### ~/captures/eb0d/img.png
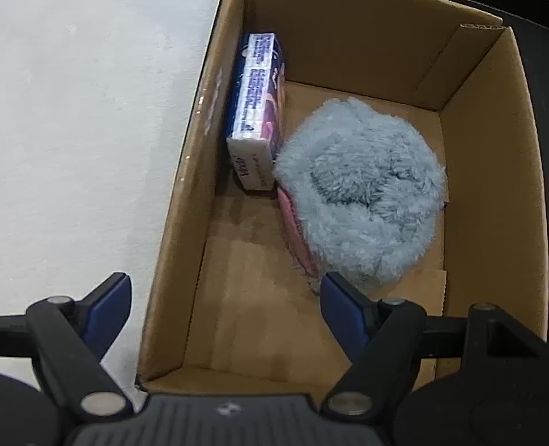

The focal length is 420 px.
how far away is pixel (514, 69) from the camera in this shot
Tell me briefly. 178 millimeters.
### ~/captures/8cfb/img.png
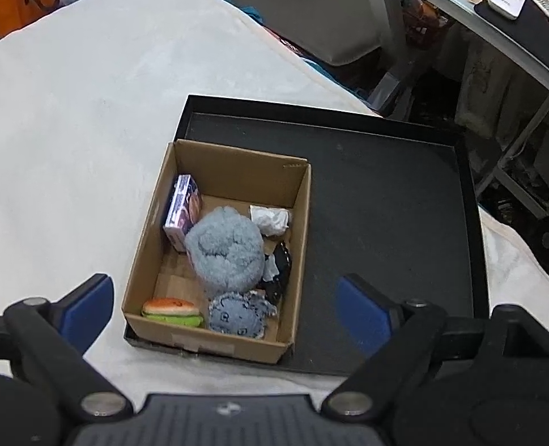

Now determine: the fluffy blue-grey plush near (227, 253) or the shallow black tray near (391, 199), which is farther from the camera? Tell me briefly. The shallow black tray, by depth.
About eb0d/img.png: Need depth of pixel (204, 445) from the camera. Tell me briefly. Approximately 53 millimeters.
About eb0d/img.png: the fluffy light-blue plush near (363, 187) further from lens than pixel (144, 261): No
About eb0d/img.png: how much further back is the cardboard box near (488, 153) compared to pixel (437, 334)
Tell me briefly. 106 millimeters behind.
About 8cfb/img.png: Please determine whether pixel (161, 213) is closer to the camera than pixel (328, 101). Yes
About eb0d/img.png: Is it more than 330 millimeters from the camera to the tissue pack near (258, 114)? No
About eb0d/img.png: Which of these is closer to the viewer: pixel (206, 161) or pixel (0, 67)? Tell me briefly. Pixel (206, 161), it seems.
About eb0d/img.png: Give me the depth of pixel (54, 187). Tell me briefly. Close to 228 millimeters.
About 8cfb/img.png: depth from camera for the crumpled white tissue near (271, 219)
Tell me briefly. About 452 millimeters from the camera.
